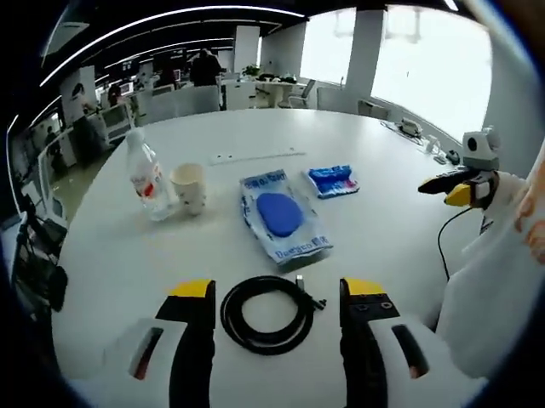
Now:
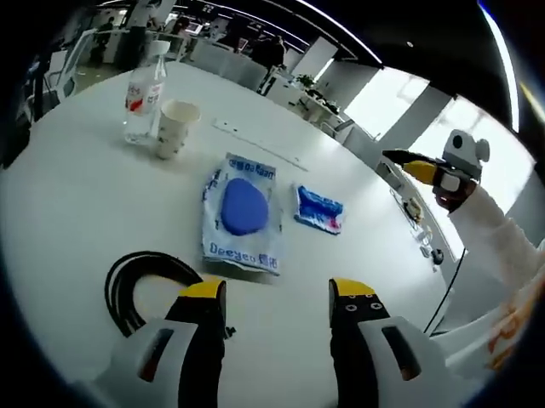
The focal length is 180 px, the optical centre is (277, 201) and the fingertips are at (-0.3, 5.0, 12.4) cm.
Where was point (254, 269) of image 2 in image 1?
[314, 251]
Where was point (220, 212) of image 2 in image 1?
[266, 228]
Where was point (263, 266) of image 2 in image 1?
[319, 246]
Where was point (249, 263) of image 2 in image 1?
[308, 249]
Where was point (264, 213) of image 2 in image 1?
[296, 208]
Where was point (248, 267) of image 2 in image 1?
[310, 252]
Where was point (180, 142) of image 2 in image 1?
[202, 196]
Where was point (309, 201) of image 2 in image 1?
[322, 178]
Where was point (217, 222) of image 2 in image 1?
[269, 235]
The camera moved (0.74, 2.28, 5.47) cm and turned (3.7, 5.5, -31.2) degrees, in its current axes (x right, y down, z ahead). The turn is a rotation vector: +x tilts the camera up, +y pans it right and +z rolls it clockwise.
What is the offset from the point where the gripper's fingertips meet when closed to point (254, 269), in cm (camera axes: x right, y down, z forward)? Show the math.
In image 1: (314, 251)
Lens distortion: small
Corrected for the turn = (314, 251) rotated by (-3.7, -5.5, 31.2) degrees = (263, 270)
Disparity in x = 263 − 254 = 9 px, too small to triangulate
Depth ≈ 19.8 cm
Right of the camera ≈ -2.7 cm
Down from the camera ≈ 7.9 cm
From the fingertips = (right, down, depth) − fingertips = (-2.7, 7.9, 19.8) − (-0.3, 5.0, 12.4) = (-2.4, 2.9, 7.4) cm
Between the fingers? no
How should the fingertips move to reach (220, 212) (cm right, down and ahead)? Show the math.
In image 1: (266, 228)
Lens distortion: too large to triangulate
Depth ≈ 23.5 cm
Right of the camera ≈ -7.8 cm
Down from the camera ≈ 1.5 cm
From the fingertips = (right, down, depth) − fingertips = (-7.8, 1.5, 23.5) − (-0.3, 5.0, 12.4) = (-7.5, -3.5, 11.1) cm
Between the fingers? no
